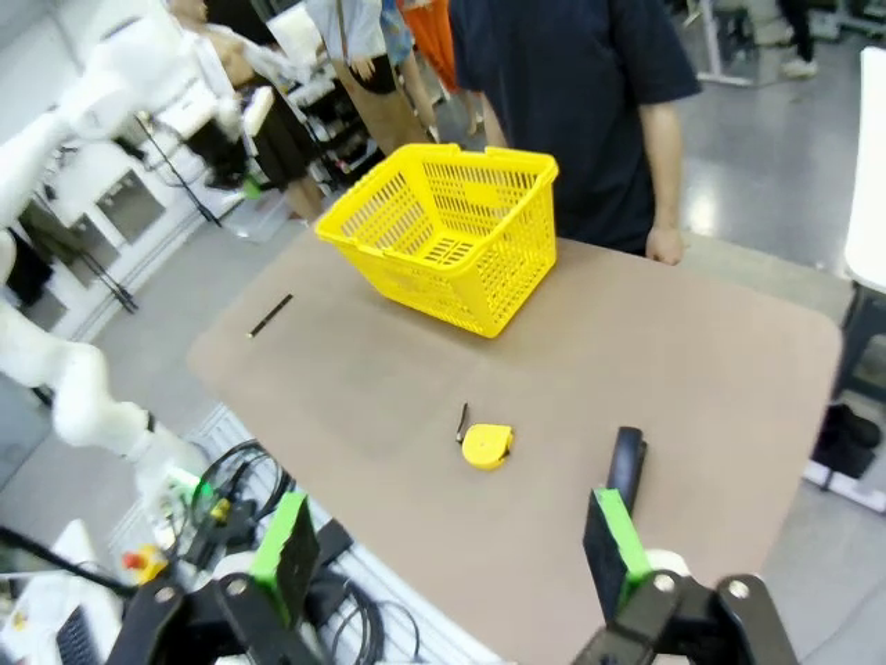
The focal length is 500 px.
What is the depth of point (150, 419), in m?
0.93
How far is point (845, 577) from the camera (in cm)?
94.9
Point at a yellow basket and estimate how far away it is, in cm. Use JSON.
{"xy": [447, 227], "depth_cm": 97.0}
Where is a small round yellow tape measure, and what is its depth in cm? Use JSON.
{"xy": [485, 446], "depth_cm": 63.0}
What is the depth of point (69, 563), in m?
0.50
